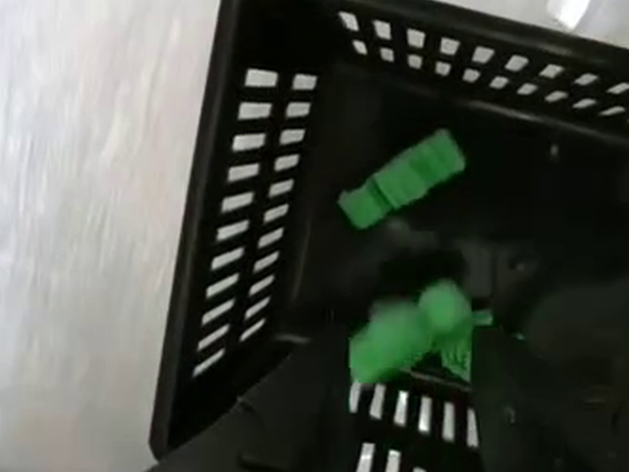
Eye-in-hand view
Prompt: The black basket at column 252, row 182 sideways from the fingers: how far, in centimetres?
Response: Left 3.4 cm.

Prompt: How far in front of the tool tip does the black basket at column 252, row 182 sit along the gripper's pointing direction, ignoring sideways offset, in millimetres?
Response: 44 mm.

